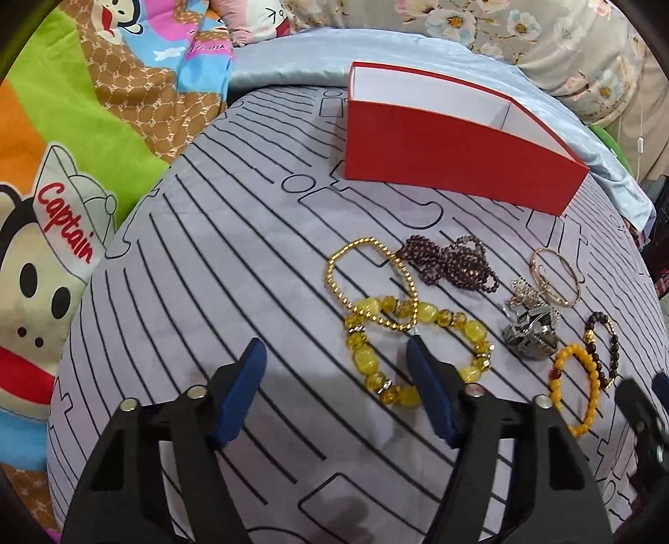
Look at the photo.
Given the spot at (x=340, y=127) and the spot at (x=365, y=428), return the one closer to the camera.
[A] the spot at (x=340, y=127) [B] the spot at (x=365, y=428)

B

Estimate how far from the lens the spot at (x=405, y=299) is.
[A] 23 cm [B] 14 cm [C] 8 cm [D] 39 cm

B

The spot at (x=394, y=429) — depth?
[A] 7 cm [B] 10 cm

B

Is the spot at (x=326, y=52) at a shallower depth than the spot at (x=272, y=443)?
[A] Yes [B] No

B

What distance separates the spot at (x=382, y=244) from the camera?
[A] 16 cm [B] 27 cm

A

How far apart, point to point, are the spot at (x=272, y=443) and the spot at (x=365, y=428)?
[A] 4 cm [B] 2 cm

A

Not the pixel distance, the real one: how far is the spot at (x=394, y=429) from the spot at (x=405, y=299)?
[A] 12 cm [B] 7 cm

B

